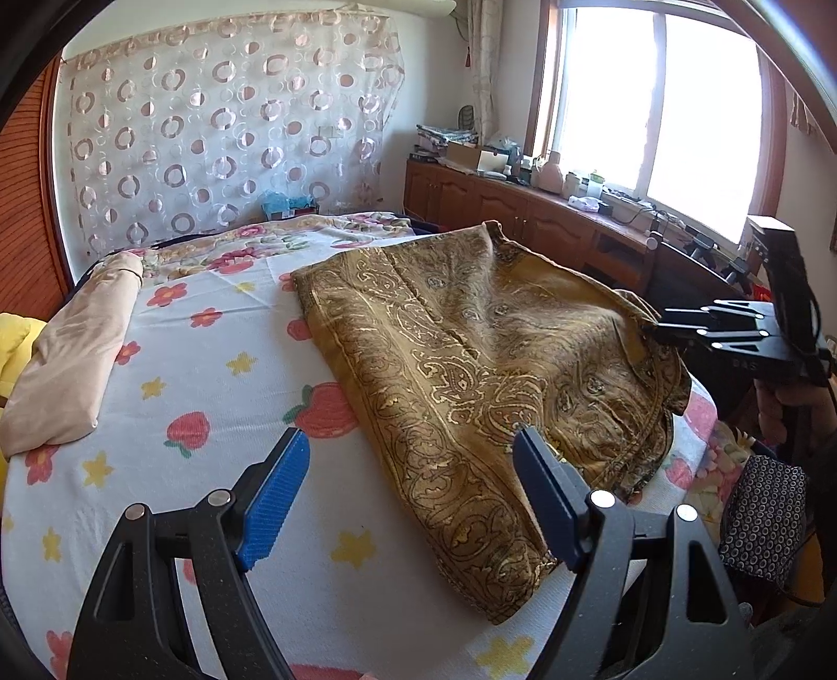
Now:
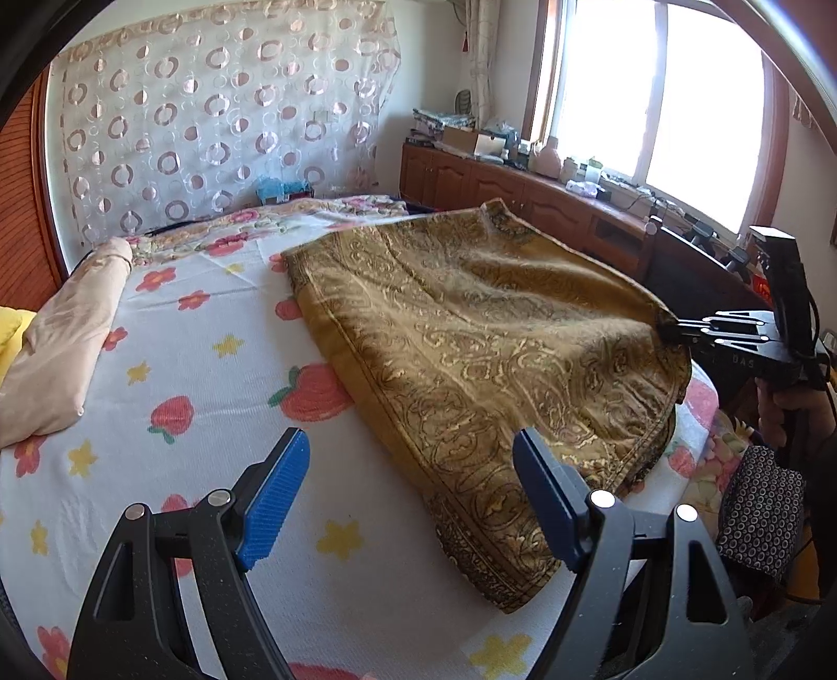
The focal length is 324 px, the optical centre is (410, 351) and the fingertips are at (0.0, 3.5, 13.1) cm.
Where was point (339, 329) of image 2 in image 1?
[343, 353]
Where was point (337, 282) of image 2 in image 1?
[342, 301]
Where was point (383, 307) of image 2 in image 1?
[385, 325]
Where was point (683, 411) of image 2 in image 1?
[681, 425]
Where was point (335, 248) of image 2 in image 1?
[342, 267]
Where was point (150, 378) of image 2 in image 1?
[165, 393]
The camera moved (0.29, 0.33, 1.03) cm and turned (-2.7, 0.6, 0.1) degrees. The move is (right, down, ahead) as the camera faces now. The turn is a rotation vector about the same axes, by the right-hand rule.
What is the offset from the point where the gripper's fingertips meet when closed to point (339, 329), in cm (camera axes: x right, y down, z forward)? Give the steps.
Same point in image 1: (343, 353)
Lens distortion: small
Without the rotation = (343, 353) rotated by (2.7, -0.6, -0.1) degrees = (339, 338)
Parallax in y = 338 − 329 = 9 px, too small to triangulate
Depth by eye ≈ 20.9 cm
Right of the camera = (x − centre x) × depth ÷ focal length = (339 − 410) × 20.9 ÷ 324 = -4.6 cm
Down from the camera = (y − centre y) × depth ÷ focal length = (329 − 351) × 20.9 ÷ 324 = -1.4 cm
From the fingertips = (right, down, depth) − fingertips = (-4.6, -1.4, 20.9) − (0.0, 3.5, 13.1) = (-4.6, -4.9, 7.8) cm
Between the fingers? no
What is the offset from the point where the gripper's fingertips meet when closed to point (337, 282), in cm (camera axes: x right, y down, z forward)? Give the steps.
Same point in image 1: (342, 301)
Lens distortion: small
Without the rotation = (342, 301) rotated by (2.7, -0.6, -0.1) degrees = (338, 285)
Parallax in y = 285 − 282 = 3 px, too small to triangulate
Depth by eye ≈ 25.4 cm
Right of the camera ≈ -6.0 cm
Down from the camera ≈ -5.6 cm
From the fingertips = (right, down, depth) − fingertips = (-6.0, -5.6, 25.4) − (0.0, 3.5, 13.1) = (-6.0, -9.1, 12.3) cm
Between the fingers? no
